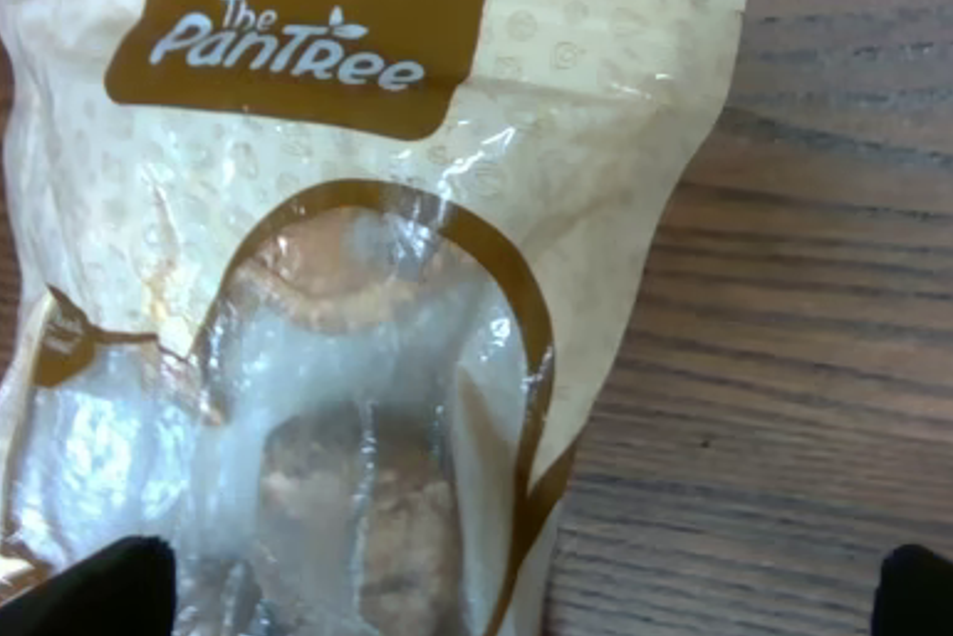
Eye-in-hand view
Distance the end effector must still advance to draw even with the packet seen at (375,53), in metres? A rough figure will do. The packet seen at (375,53): 0.08 metres.
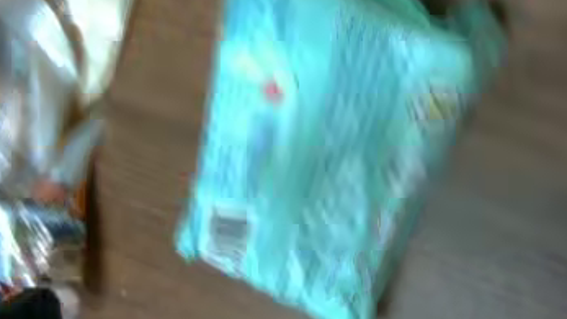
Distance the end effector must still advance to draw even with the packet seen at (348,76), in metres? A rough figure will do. The packet seen at (348,76): 0.05 metres.
